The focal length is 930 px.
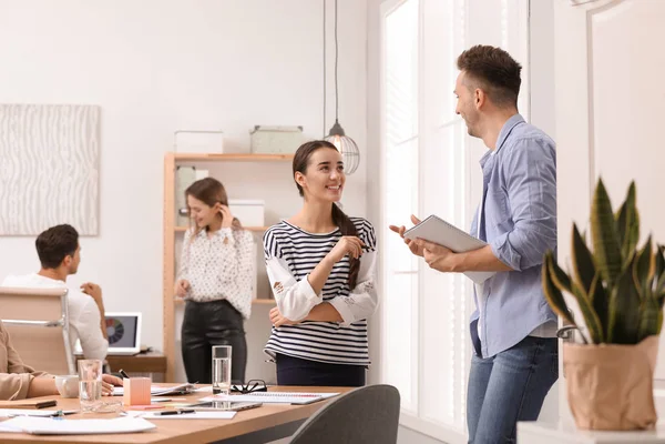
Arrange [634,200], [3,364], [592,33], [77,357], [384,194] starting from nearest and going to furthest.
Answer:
1. [634,200]
2. [592,33]
3. [3,364]
4. [77,357]
5. [384,194]

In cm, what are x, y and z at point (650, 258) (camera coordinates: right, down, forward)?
(43, 5, 125)

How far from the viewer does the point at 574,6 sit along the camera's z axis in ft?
7.13

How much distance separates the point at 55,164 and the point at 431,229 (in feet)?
13.6

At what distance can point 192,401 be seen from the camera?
2.25 meters

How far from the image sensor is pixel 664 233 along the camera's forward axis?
6.23ft

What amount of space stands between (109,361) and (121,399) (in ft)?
9.43

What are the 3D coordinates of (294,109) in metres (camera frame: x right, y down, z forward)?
(-0.25, -0.73, 5.99)

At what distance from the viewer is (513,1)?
11.6ft

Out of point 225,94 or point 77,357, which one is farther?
point 225,94

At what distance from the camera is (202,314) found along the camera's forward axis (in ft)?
16.5

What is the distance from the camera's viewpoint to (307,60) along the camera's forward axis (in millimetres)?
6027

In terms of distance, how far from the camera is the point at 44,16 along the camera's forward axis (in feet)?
19.4

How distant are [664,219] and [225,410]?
39.9 inches

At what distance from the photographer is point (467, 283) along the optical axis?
12.9 ft

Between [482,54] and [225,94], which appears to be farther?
[225,94]

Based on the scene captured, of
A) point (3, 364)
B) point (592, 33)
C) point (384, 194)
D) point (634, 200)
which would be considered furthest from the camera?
point (384, 194)

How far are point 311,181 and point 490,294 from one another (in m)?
0.83

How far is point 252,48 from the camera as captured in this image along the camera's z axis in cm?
602

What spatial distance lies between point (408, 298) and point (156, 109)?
2136mm

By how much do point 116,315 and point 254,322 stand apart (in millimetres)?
854

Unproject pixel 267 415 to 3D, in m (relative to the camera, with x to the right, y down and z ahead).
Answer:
(-0.14, 0.41, 1.95)

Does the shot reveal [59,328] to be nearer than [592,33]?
No
